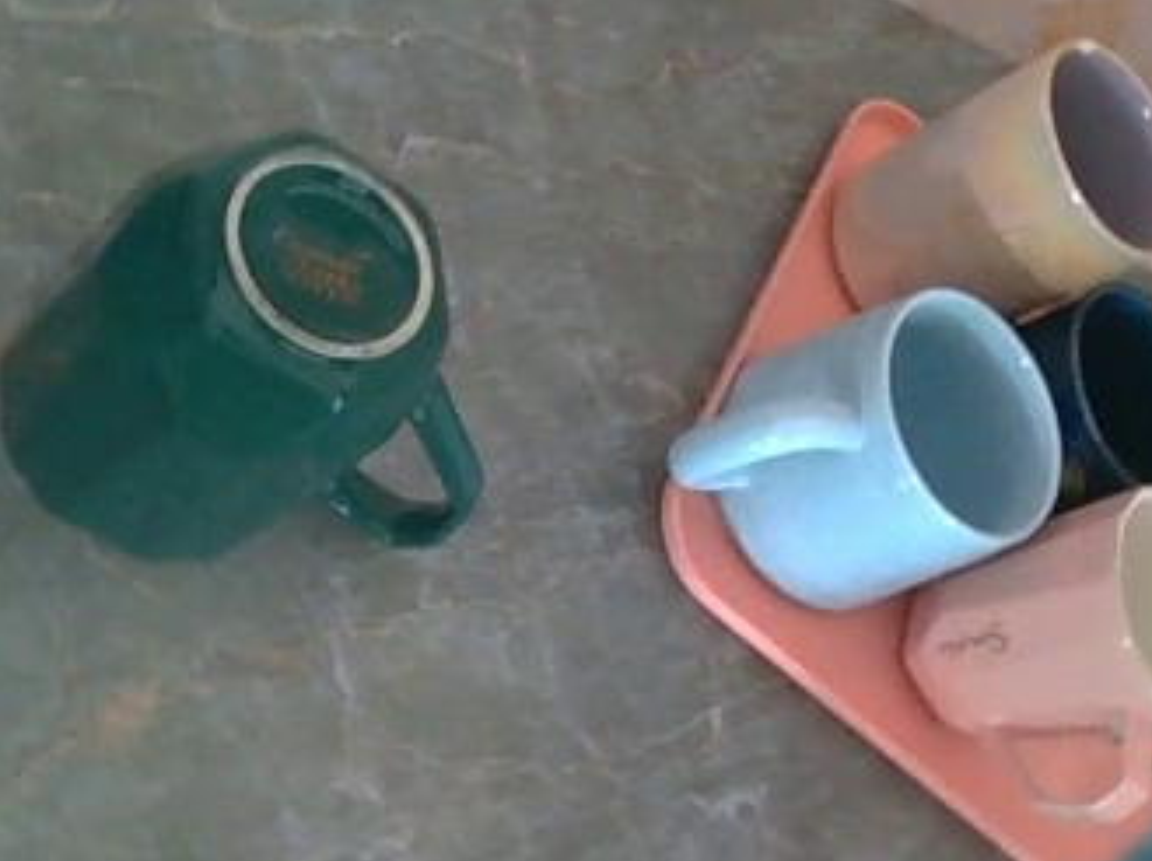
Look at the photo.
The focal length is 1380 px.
camera-relative depth of the dark green mug @ (253, 327) versus the light blue mug @ (884, 456): closer or farther?
(1) farther
(2) closer
2
To bring the dark green mug @ (253, 327) to the light blue mug @ (884, 456), should the robot move it toward the left or the right side of the image?
(1) right
(2) left
1
Someone wants to drag the dark green mug @ (253, 327) to the pink tray @ (842, 659). Do they drag it right or left in the picture?
(1) left
(2) right
2
To get the pink tray @ (842, 659) over to the dark green mug @ (253, 327), would it have to move closer to the camera or farther from the camera?
(1) closer
(2) farther
1
Toward the pink tray @ (842, 659) in the image: is the light blue mug @ (884, 456) moved up or down?
(1) up
(2) down
2
